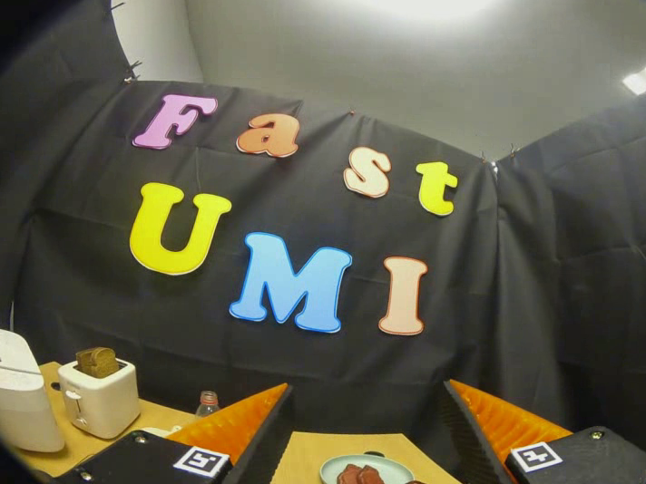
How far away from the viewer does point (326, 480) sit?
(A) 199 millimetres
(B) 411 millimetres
B
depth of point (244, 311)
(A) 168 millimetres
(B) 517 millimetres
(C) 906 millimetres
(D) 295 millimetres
C
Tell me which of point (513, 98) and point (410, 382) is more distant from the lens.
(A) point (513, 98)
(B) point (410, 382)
A
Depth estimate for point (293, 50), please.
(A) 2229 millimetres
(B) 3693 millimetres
A
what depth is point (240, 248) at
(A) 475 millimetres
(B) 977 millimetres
B
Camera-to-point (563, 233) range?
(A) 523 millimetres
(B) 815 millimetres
B
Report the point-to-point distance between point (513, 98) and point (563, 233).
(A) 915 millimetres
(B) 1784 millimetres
B
